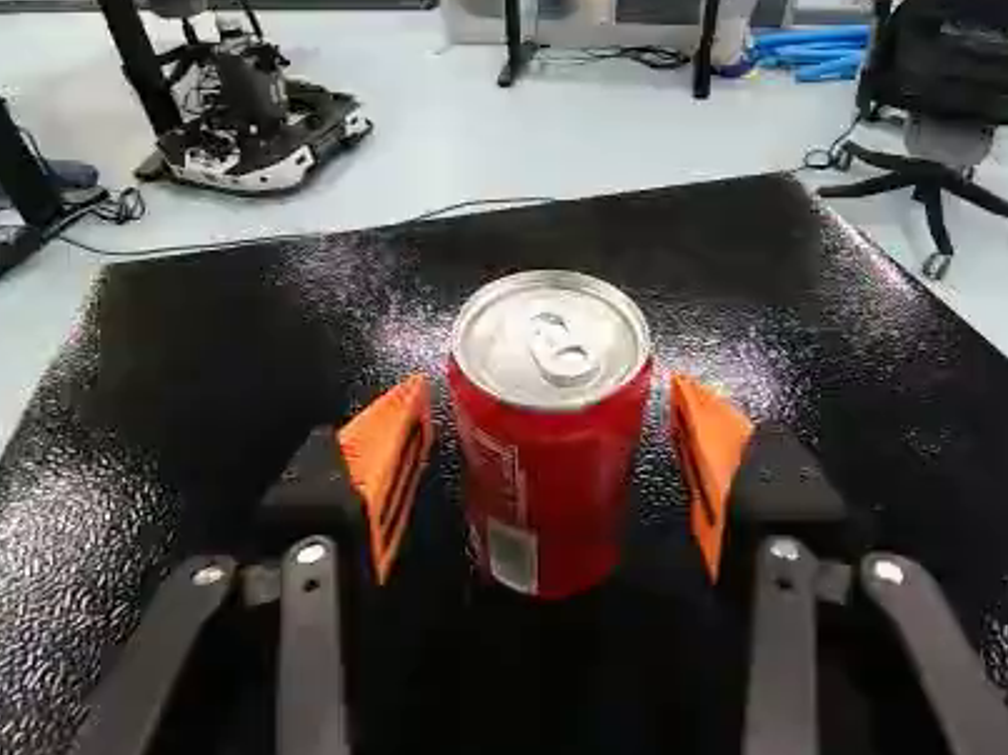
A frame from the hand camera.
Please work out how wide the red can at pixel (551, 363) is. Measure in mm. 49 mm
